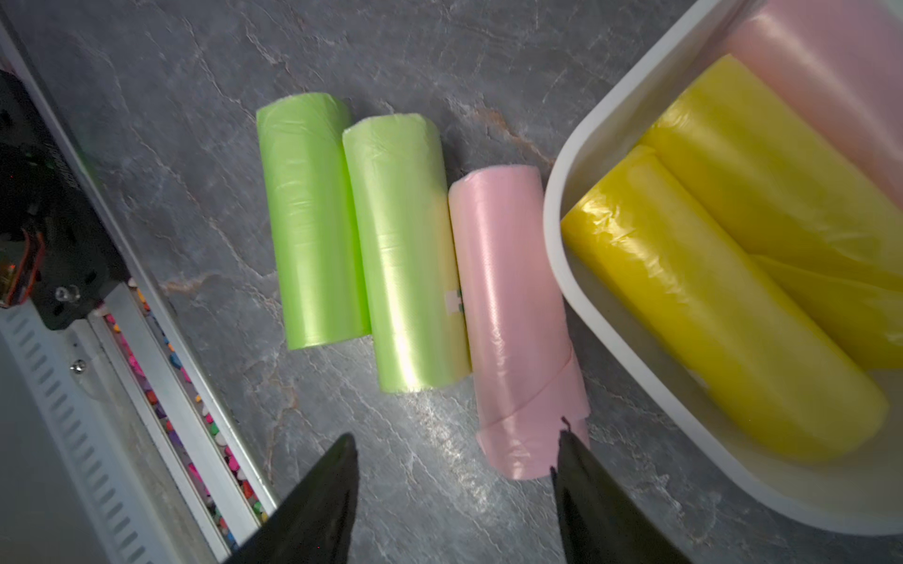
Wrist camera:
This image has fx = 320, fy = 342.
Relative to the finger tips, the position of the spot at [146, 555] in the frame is lower.
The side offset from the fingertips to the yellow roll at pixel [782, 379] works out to 0.122 m right.
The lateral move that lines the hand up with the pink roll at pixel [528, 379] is 0.031 m right.
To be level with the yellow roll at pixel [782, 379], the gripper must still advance 0.027 m.
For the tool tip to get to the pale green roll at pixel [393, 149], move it 0.030 m left, 0.070 m up and 0.100 m forward.
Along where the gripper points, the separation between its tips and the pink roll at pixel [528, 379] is 0.038 m.
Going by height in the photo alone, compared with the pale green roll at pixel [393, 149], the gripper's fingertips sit lower.
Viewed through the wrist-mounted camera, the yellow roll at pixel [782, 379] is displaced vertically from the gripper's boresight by 0.003 m up.
